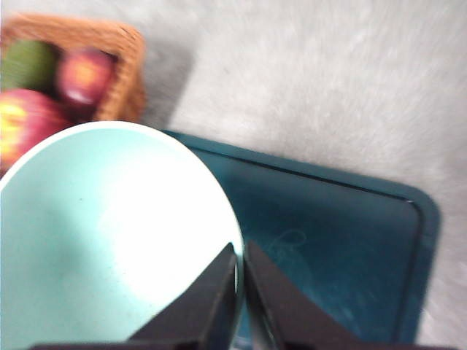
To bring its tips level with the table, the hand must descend 15 cm.
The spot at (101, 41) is 6 cm above the table.
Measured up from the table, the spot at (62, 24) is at 7 cm.
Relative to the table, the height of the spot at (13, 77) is 7 cm.
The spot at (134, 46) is 7 cm above the table.
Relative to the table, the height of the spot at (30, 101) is 8 cm.
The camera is 27 cm above the table.
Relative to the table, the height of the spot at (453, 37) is 0 cm.
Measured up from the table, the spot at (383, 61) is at 0 cm.
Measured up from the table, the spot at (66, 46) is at 5 cm.
